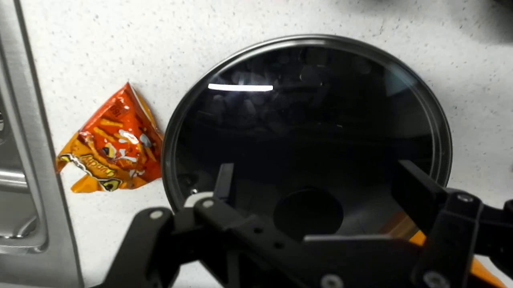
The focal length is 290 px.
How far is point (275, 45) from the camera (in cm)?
25.0
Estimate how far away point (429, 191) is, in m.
0.13
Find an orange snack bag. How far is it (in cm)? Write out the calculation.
Location: (120, 148)
Edge pixels: (72, 191), (154, 120)
Span in the image = sqrt((154 - 72)^2 + (191 - 120)^2) = 108 px
True span ≈ 11.3 cm
Distance = focal length * true span / span in the image = 290 * 11.3 / 108 = 30.3 cm
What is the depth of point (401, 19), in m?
0.28
